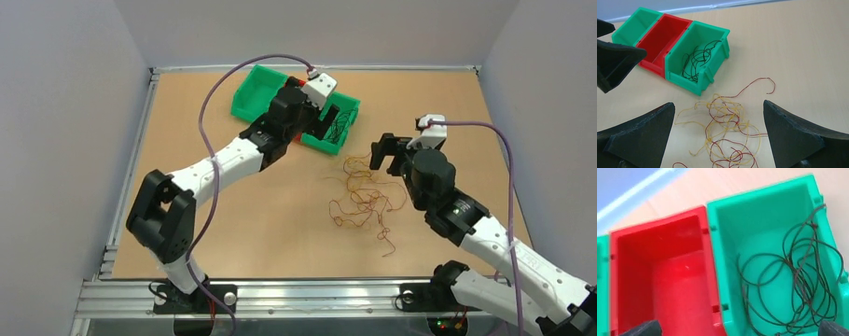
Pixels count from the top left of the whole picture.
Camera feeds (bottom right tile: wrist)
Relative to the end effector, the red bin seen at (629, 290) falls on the left.
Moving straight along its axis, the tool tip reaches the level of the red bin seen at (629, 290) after 13.2 centimetres.
